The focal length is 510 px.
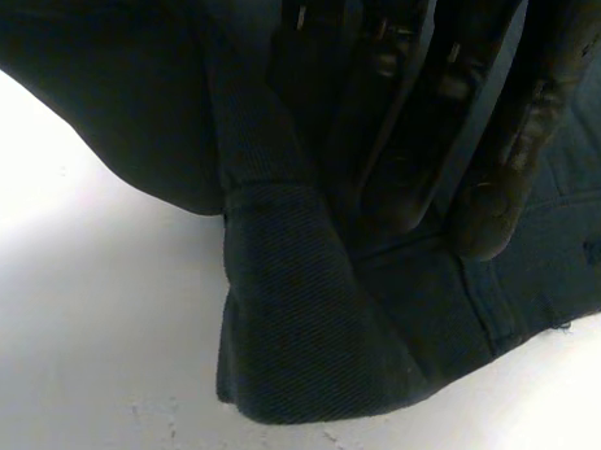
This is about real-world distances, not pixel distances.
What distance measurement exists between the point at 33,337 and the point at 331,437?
8.2 centimetres

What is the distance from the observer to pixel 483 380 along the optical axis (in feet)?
0.47

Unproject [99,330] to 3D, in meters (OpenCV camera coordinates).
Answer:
(-0.053, 0.028, 0.134)

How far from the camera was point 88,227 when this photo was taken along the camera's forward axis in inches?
5.57

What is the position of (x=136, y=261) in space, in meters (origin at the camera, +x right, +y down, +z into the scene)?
(-0.044, 0.010, 0.141)

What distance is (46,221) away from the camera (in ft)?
0.46

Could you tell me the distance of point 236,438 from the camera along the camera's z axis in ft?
0.43

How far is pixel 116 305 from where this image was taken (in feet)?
0.45

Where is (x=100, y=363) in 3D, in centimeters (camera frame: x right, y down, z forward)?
(-5.1, 3.6, 13.2)

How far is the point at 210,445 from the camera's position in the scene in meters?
0.13

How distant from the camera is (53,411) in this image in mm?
128

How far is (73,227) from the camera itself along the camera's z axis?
0.462 feet

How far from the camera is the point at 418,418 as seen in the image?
14.0 centimetres
